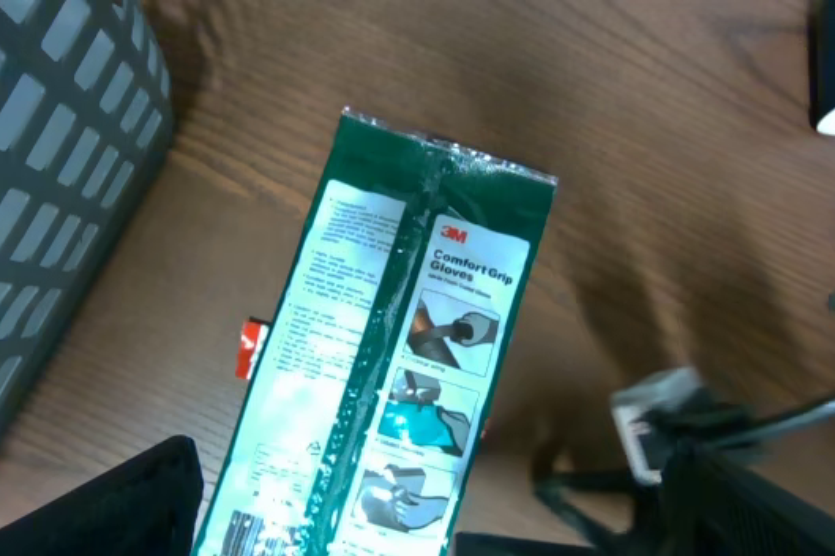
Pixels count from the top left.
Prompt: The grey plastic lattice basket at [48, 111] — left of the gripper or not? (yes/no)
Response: yes

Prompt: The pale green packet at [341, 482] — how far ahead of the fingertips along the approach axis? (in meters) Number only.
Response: 0.137

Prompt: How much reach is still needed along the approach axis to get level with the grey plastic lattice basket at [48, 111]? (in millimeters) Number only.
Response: 133

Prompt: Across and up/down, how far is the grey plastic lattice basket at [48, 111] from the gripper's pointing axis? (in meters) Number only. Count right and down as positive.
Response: (-0.146, -0.047)

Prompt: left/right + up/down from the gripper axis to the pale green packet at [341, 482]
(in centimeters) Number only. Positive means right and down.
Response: (-4.8, 15.2)

